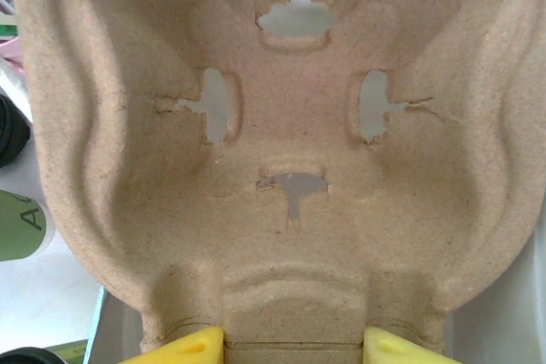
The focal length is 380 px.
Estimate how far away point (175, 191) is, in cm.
9.1
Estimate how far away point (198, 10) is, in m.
0.081
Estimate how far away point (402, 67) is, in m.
0.090
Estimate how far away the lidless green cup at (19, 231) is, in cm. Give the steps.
True size ~ 6.3 cm
Edges: (19, 195), (19, 258)
Size in pixels = 258 - 195 = 63 px
Depth = focal length * true size / size in pixels = 380 * 6.3 / 63 = 38.0 cm
